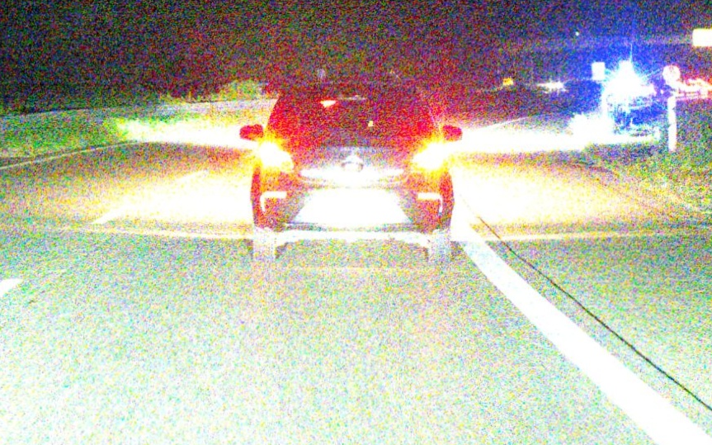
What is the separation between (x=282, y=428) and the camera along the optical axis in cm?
1221

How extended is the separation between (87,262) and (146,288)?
2699 millimetres

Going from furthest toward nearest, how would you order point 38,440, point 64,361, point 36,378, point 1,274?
point 1,274, point 64,361, point 36,378, point 38,440

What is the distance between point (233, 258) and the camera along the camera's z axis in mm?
23205

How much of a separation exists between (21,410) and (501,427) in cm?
217

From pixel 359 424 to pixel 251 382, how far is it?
66.4 inches

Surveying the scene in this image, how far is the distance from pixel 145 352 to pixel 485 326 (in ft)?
8.62

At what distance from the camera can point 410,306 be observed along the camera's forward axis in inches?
733

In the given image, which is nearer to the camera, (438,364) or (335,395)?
(335,395)

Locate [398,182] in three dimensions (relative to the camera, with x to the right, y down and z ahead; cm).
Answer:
(32, -30, 2138)

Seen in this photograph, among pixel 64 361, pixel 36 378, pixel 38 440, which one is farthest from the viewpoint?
pixel 64 361

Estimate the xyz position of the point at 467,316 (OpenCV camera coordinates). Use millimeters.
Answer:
(697, 589, 17863)

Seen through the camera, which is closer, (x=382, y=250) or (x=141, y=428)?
(x=141, y=428)

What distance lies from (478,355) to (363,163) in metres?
6.16

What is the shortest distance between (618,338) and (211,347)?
2486 mm

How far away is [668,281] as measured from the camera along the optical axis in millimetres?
20969

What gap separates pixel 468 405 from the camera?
13.1 meters

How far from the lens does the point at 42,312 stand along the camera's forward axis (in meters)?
17.7

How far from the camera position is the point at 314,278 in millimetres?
20697

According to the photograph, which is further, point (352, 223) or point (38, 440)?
point (352, 223)

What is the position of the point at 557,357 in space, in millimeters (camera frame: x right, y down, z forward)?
(1090, 722, 15413)

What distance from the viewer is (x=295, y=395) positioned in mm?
13358

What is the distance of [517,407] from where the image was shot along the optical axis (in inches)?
515
